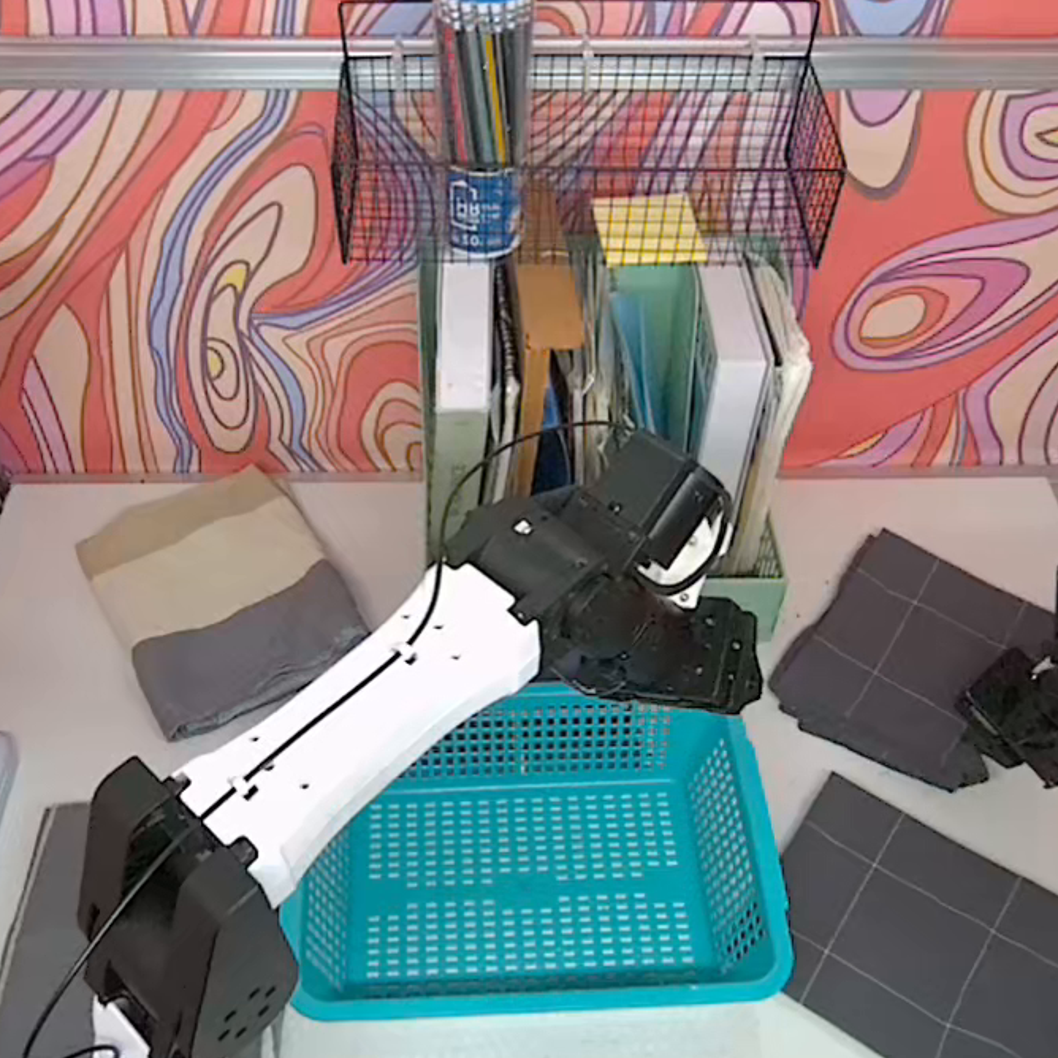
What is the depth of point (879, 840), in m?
0.950
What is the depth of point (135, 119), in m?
0.971
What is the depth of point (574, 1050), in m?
0.861
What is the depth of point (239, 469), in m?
1.208
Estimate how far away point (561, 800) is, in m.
0.987
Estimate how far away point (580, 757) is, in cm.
97.9
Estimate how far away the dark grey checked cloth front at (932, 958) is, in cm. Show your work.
Opposite edges: (880, 1055), (984, 860)
Real size ≈ 17.9 cm
Size in the image = √((984 - 880)² + (1055 - 860)²) = 221 px
Focal length ≈ 1160 px
Distance from the camera = focal length × real size / size in the image = 1160 × 17.9 / 221 = 94.0 cm
